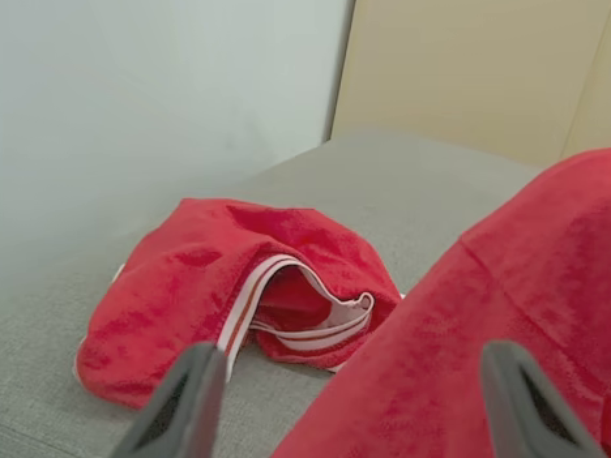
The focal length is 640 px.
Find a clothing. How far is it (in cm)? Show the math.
Position in the image: (247, 268)
Edges: (91, 317), (381, 261)
Size in pixels = √((381 − 91)² + (317 − 261)²) = 295 px
Actual size ≈ 19.8 cm
Depth = focal length × actual size / size in pixels = 640 × 19.8 / 295 = 43.0 cm
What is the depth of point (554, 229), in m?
0.185
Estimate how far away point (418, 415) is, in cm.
19.4
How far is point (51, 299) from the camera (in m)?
0.479
